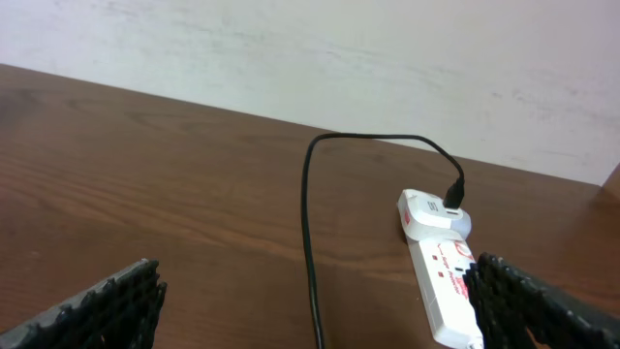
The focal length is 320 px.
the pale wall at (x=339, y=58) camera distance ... 55.8cm
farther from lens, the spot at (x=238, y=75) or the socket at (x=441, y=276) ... the spot at (x=238, y=75)
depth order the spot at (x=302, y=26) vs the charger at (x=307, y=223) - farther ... the spot at (x=302, y=26)
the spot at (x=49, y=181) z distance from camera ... 36.5cm
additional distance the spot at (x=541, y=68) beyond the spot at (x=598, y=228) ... 7.4cm
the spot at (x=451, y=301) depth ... 28.0cm
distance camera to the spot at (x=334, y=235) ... 36.0cm
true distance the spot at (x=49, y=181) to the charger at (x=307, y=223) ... 30.6cm
